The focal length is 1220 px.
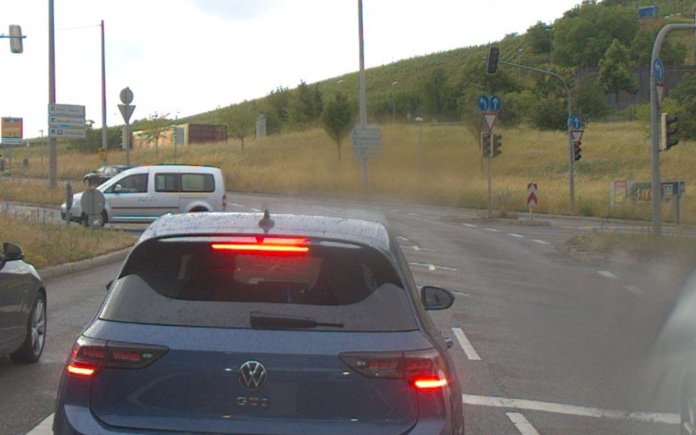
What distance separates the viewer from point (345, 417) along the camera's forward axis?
4.72 m

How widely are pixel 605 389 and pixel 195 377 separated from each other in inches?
266

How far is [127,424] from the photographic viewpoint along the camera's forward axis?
4.68 m

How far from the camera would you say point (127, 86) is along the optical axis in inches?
1849

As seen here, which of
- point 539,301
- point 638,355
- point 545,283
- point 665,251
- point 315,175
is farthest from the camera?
point 315,175

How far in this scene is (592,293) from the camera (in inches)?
807

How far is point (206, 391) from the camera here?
15.3ft

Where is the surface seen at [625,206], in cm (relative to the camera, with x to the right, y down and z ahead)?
(1127, -44, 5057)

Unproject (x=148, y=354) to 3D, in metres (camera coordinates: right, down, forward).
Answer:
(-0.78, 0.51, 4.73)

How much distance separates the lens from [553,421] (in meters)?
9.06

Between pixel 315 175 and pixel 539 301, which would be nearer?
pixel 539 301

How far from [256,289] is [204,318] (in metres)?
0.27

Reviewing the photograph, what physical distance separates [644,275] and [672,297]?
3570 millimetres

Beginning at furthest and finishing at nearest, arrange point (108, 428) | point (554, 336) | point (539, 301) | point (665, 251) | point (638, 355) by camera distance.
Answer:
point (665, 251) → point (539, 301) → point (554, 336) → point (638, 355) → point (108, 428)

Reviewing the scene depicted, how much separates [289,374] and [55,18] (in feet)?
182

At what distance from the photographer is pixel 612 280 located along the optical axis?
2321cm

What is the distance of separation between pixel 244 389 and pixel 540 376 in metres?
7.22

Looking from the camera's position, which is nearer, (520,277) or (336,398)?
(336,398)

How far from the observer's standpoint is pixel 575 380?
446 inches

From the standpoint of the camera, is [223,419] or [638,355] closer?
[223,419]

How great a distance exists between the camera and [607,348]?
1398 cm

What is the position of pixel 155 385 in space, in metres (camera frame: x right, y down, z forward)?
(-0.74, 0.62, 4.72)

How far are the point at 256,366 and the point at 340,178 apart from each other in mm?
69836
